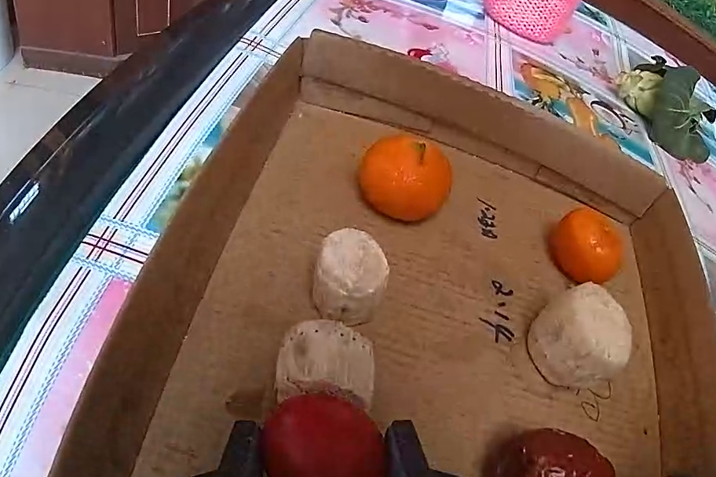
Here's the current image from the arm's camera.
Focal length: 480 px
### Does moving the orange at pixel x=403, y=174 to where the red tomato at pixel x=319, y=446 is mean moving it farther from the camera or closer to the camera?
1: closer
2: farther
1

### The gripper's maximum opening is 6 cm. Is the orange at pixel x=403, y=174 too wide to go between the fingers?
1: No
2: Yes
1

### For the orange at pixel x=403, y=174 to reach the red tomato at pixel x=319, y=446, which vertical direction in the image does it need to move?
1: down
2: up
1

